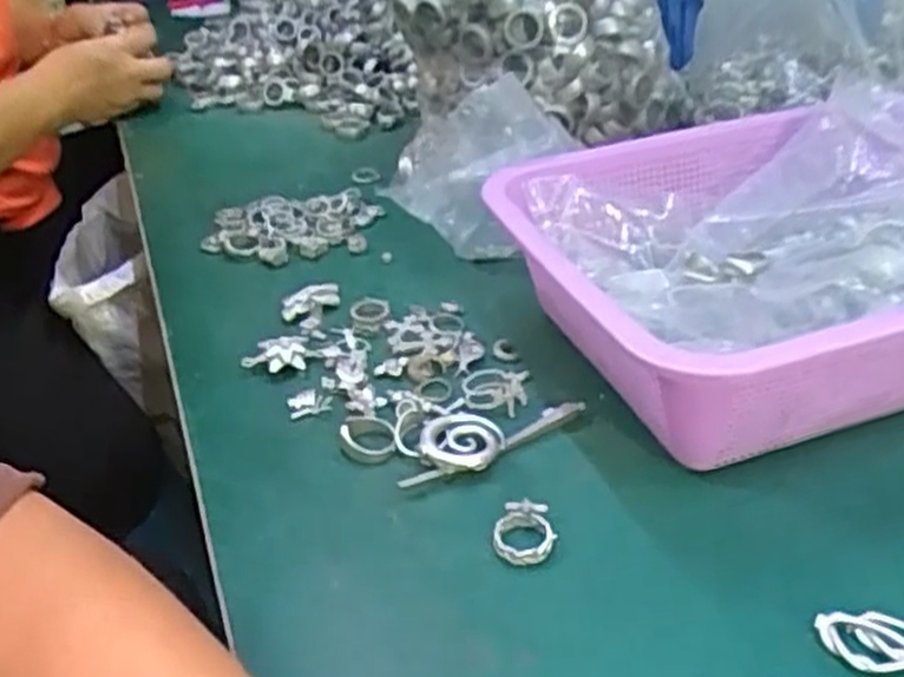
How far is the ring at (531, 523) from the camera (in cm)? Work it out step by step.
Endpoints: (524, 498), (524, 567)
Physical size ≈ 2.8 cm
Apparent size = 567 - 498 = 69 px
Focal length ≈ 880 px
Depth = focal length * physical size / apparent size = 880 * 2.8 / 69 = 35.7 cm
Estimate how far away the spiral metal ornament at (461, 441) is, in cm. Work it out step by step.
Endpoints: (418, 443), (505, 442)
Physical size ≈ 4.1 cm
Apparent size = sqrt((505 - 418)^2 + (443 - 442)^2) = 87 px
Depth = focal length * physical size / apparent size = 880 * 4.1 / 87 = 41.5 cm
